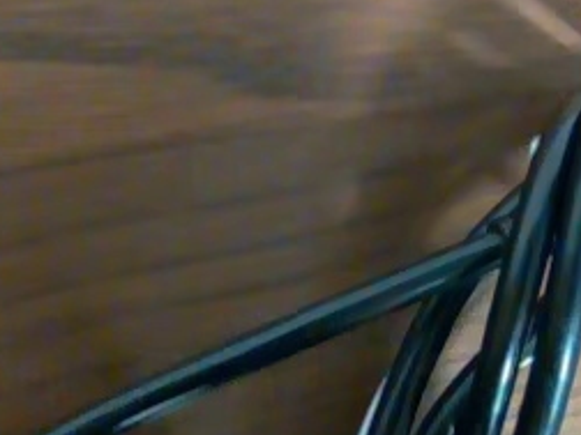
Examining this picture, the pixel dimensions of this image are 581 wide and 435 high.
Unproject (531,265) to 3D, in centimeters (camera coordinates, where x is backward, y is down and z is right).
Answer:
(-8.3, 0.5, 2.7)

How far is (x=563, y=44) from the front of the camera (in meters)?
0.11

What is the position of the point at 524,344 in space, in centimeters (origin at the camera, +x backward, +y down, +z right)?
(-8.3, 1.4, 2.6)

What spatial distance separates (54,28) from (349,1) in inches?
1.42

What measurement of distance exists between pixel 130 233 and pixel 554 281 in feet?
0.16

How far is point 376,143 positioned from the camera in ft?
0.33

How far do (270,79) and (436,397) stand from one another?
0.05 meters

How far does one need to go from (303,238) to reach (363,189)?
0.034ft

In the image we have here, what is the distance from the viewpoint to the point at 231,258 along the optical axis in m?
0.10

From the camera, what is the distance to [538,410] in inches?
3.22

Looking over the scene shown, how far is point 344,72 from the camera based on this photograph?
98 mm

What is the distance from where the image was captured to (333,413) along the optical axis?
0.10m

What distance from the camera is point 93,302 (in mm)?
90

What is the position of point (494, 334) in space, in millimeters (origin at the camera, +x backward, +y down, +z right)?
(-84, 13, 23)

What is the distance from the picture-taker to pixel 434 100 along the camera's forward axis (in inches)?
4.00

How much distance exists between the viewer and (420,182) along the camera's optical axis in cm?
10.2

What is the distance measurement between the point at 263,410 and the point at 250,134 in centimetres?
3.6
